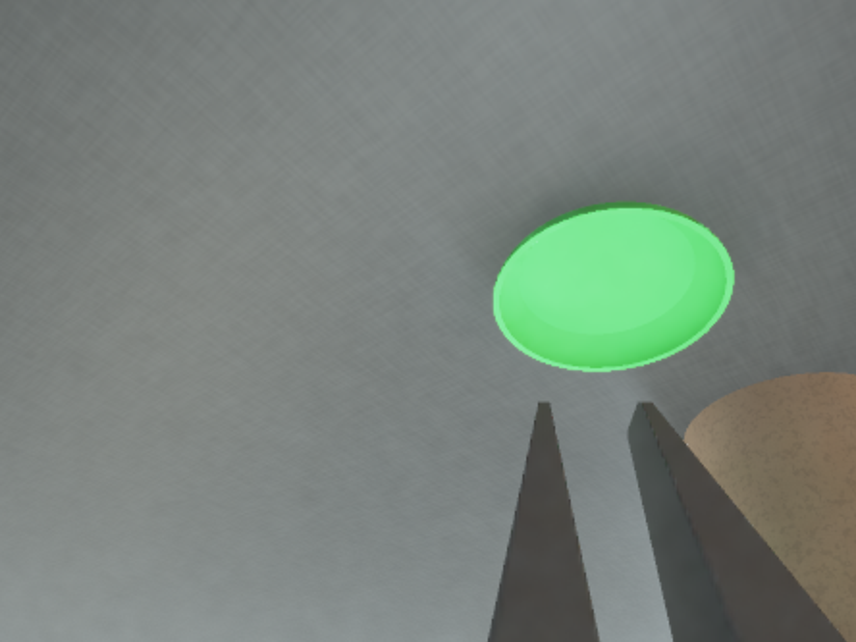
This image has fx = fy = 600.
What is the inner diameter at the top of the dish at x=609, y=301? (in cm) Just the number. 6.5
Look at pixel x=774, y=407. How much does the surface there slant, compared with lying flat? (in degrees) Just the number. 87
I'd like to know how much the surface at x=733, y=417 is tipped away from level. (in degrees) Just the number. 87
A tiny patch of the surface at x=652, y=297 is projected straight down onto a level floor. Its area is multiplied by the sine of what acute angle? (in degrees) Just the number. 90
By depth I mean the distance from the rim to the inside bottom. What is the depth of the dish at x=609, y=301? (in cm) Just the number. 0.9
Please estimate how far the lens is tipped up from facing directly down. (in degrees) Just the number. 48
